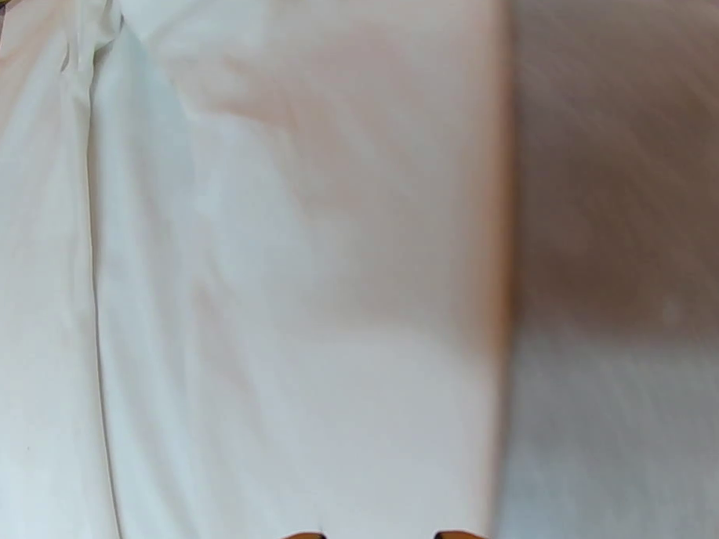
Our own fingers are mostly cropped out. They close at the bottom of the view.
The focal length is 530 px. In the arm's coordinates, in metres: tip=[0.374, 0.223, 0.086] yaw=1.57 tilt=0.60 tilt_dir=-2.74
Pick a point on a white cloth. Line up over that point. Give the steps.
White cloth: at (237, 266)
Where the gripper would land: (433, 436)
Gap right in the picture ≈ -0.071 m
Gap up in the picture ≈ 0.058 m
Picture right, in the arm's axes = (cos(yaw), sin(yaw)) = (cos(1.57), sin(1.57)) = (0.001, 1.000)
Picture up, in the arm's axes = (-sin(yaw), cos(yaw)) = (-1.000, 0.001)
Move = gap right × picture right + gap up × picture up = -0.071 × (0.001, 1.000) + 0.058 × (-1.000, 0.001) = (-0.058, -0.071) m
Target = tip + move = (0.374, 0.223) + (-0.058, -0.071) = (0.316, 0.152) m
Length of the move = √((-0.058)² + (-0.071)²) = 0.092 m
Lined up already (within 0.02 m)? 0.092 ≥ 0.02, so no
